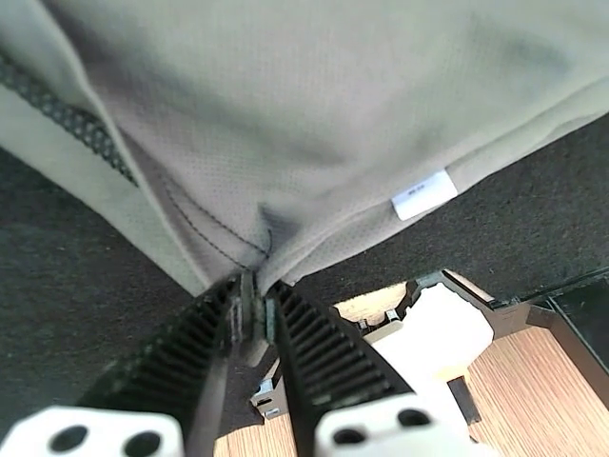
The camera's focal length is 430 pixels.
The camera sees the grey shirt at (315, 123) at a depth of one hundred twenty-eight millimetres.
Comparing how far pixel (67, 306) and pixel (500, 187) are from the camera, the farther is pixel (500, 187).
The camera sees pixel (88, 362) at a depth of one hundred seventy-six millimetres.
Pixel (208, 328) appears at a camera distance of one hundred seven millimetres.
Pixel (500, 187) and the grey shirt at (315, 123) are ninety-nine millimetres apart.
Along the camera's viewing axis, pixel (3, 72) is one hundred one millimetres out.
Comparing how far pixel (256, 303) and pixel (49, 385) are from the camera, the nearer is pixel (256, 303).
